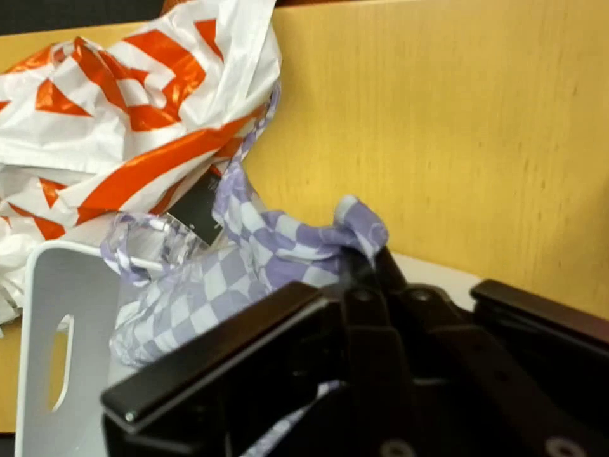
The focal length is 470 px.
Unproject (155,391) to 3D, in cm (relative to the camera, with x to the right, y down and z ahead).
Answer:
(-2.8, 3.1, 8.7)

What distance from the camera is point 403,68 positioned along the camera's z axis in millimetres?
402

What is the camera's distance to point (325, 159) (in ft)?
1.421

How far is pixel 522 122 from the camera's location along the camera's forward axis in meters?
0.413

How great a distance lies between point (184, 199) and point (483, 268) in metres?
0.293

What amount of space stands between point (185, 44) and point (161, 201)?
127 mm

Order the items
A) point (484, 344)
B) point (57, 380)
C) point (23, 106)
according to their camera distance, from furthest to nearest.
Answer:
point (57, 380) > point (23, 106) > point (484, 344)

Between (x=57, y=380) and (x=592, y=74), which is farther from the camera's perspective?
(x=57, y=380)

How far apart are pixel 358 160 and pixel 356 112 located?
0.143 ft

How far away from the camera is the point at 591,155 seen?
41.9 centimetres

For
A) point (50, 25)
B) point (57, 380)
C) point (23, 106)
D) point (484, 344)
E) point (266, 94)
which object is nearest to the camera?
point (484, 344)

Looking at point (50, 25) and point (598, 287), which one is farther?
point (50, 25)

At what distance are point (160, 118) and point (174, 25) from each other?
0.074m

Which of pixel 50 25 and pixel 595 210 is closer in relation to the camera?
pixel 595 210

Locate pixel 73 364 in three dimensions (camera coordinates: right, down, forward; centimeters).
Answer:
(-21.5, 12.6, 42.5)

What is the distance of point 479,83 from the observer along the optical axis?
403 millimetres

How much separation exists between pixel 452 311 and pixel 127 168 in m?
0.282

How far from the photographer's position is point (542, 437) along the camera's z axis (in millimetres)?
72

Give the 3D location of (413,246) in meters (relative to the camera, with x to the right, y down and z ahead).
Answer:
(0.106, 0.018, 0.458)

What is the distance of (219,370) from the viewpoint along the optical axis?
0.095m

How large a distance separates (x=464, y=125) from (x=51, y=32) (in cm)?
37.5

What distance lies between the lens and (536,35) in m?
0.388

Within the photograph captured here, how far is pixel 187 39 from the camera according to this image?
36.9 cm
